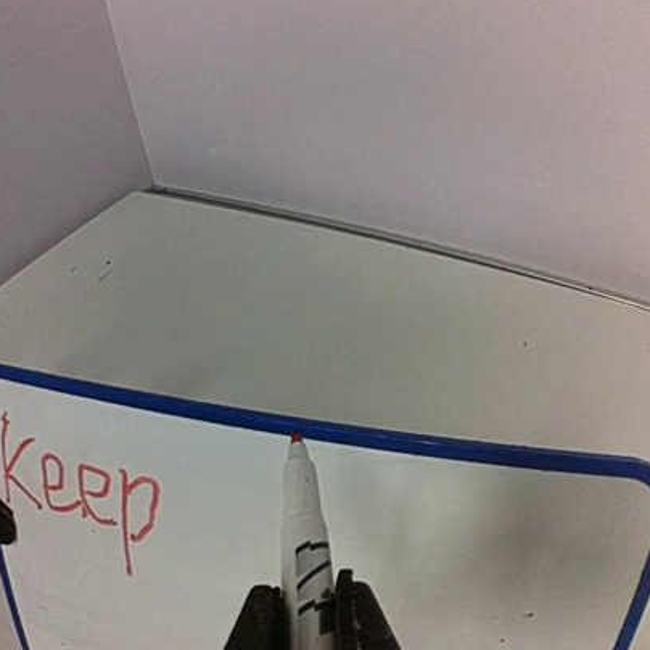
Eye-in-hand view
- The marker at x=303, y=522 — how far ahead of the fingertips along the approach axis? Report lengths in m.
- 0.018m.
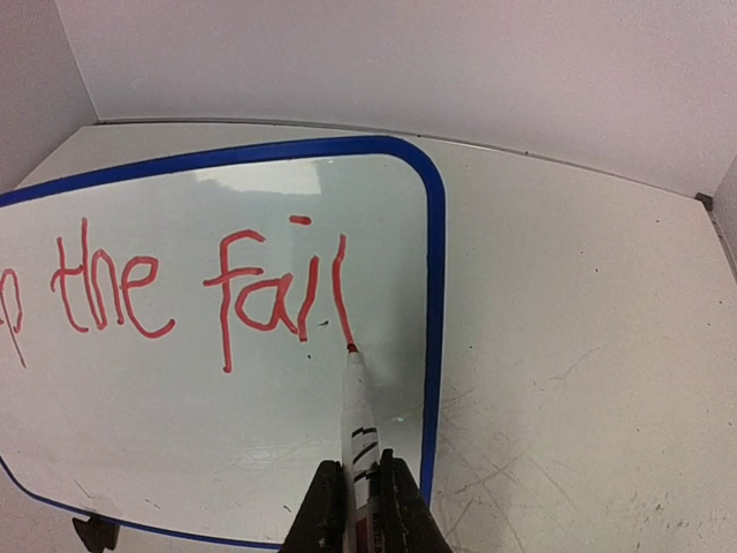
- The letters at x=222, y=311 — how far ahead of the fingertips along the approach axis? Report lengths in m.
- 0.057m.
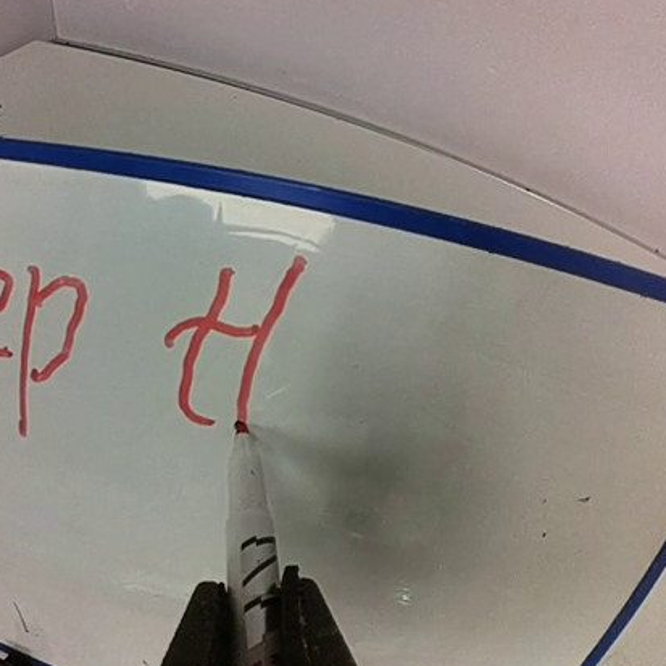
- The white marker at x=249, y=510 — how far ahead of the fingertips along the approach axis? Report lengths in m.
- 0.022m.
